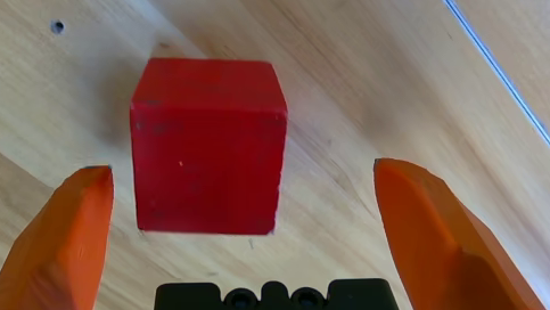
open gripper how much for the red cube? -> 39 mm
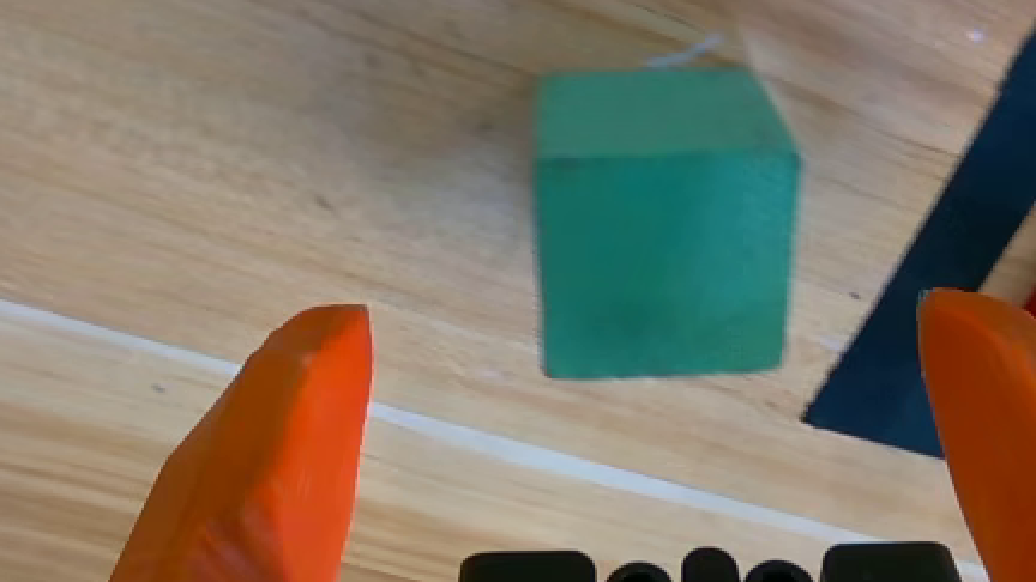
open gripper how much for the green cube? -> 39 mm
